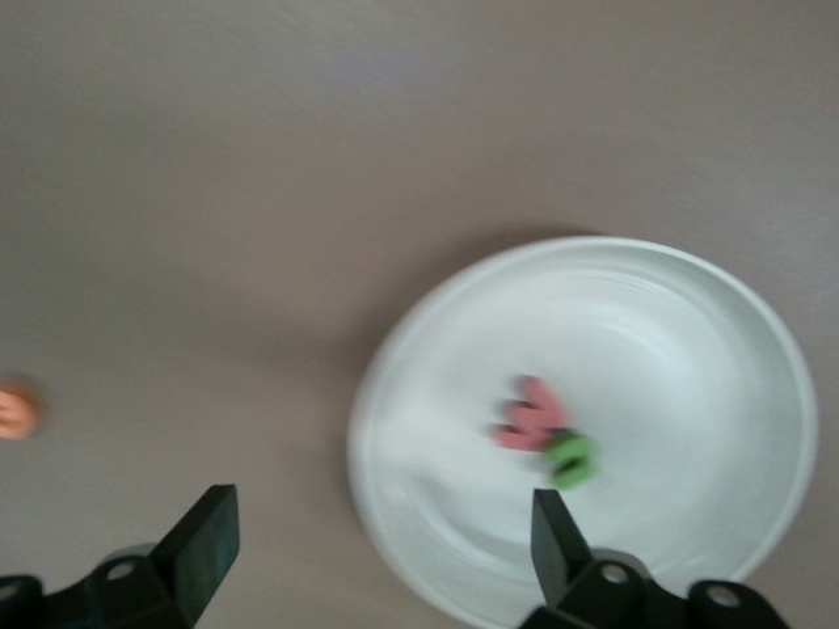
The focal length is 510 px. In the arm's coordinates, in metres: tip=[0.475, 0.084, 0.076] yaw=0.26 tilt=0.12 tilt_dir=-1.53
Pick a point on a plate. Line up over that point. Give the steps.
Plate: at (681, 342)
Spot straight below the gripper: (401, 411)
Offset right in the picture: about 0.124 m
Offset up in the picture: about 0.031 m
Picture right, in the arm's axes = (cos(yaw), sin(yaw)) = (cos(0.26), sin(0.26)) = (0.966, 0.257)
Picture up, in the arm's axes = (-sin(yaw), cos(yaw)) = (-0.257, 0.966)
Move = offset right * picture right + offset up * picture up = 0.124 * (0.966, 0.257) + 0.031 * (-0.257, 0.966) = (0.112, 0.062) m
Goal = tip + move = (0.475, 0.084) + (0.112, 0.062) = (0.587, 0.146) m
Length of the move = sqrt(0.112^2 + 0.062^2) = 0.128 m
Lined up before moving (within 0.02 m)? 0.128 >= 0.02, so no
